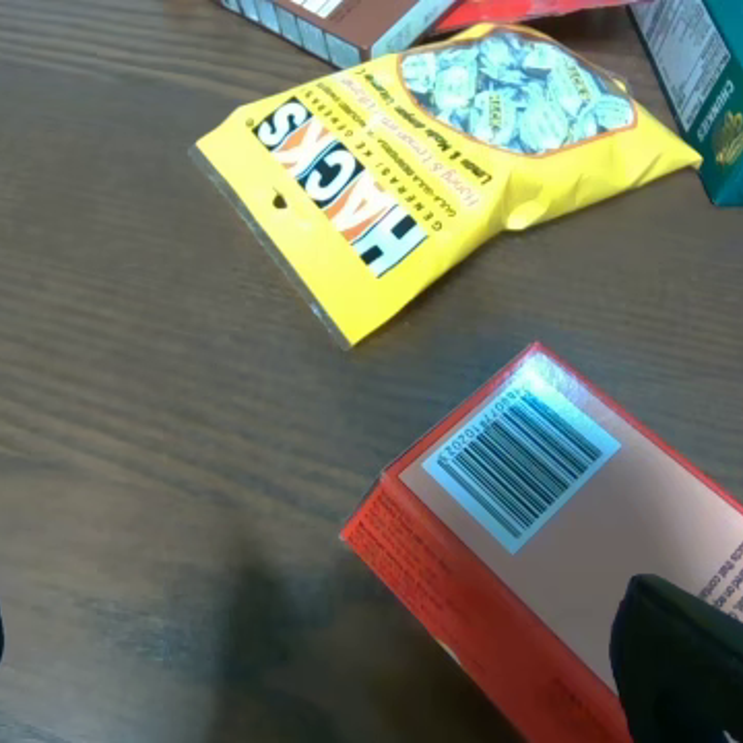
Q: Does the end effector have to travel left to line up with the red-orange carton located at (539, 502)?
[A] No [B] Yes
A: A
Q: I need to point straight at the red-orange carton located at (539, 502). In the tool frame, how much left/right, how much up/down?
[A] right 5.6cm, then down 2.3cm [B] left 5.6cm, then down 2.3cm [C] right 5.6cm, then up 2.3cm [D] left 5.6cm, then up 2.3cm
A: A
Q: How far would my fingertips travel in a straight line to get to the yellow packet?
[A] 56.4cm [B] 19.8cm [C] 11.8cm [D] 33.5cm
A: B
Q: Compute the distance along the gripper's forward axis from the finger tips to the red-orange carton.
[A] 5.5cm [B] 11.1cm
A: A
